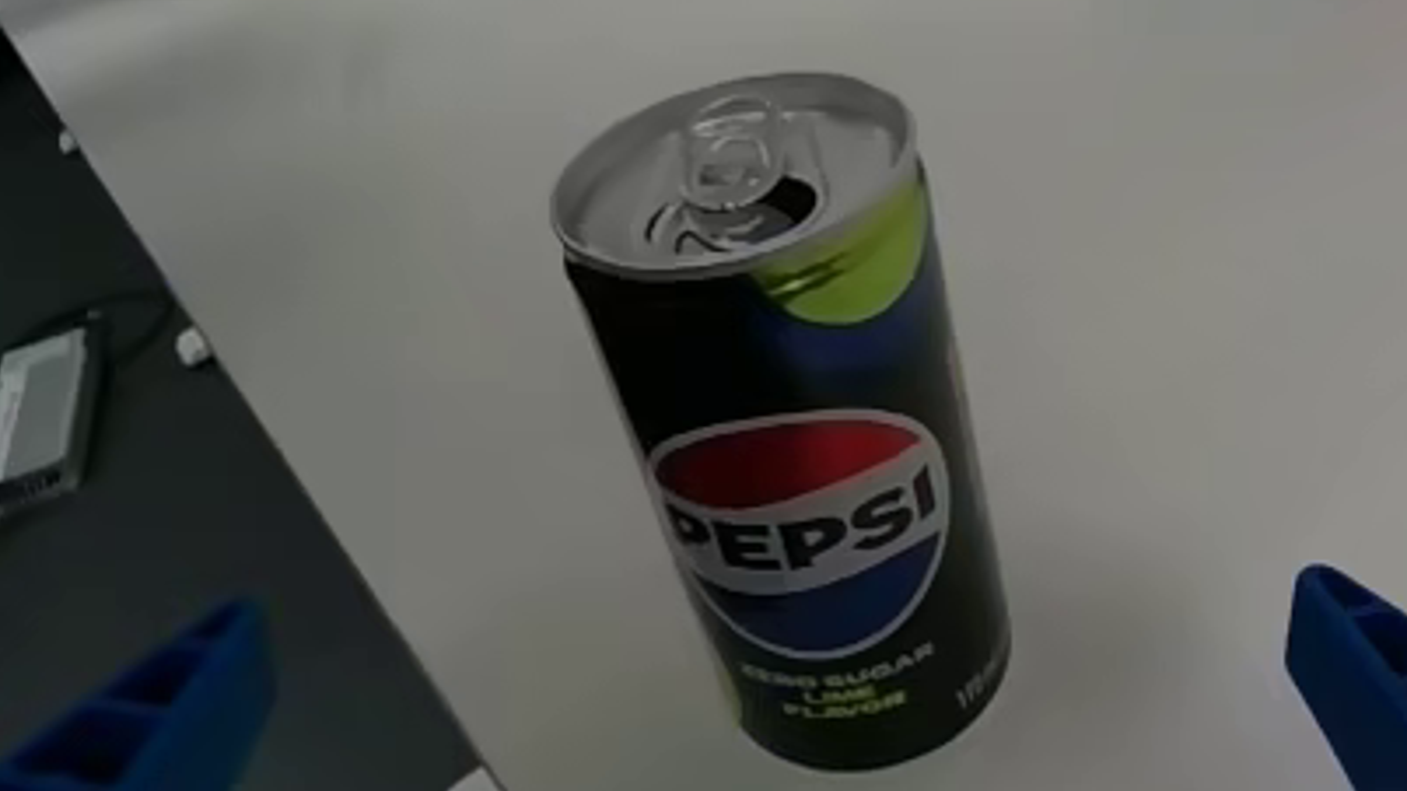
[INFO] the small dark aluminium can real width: 0.047 metres
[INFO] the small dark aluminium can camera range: 0.175 metres
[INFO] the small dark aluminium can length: 0.110 metres
